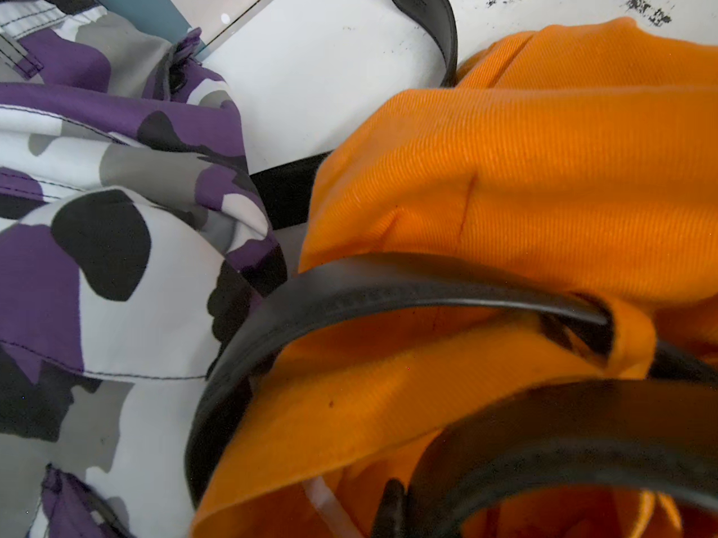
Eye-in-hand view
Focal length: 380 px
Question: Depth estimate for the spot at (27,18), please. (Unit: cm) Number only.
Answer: 25.9

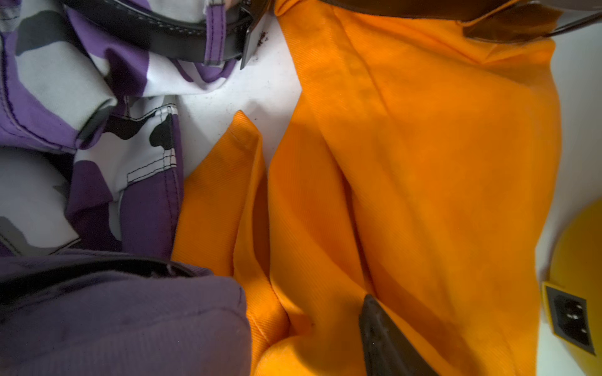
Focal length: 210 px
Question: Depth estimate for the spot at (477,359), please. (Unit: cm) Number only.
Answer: 10.4

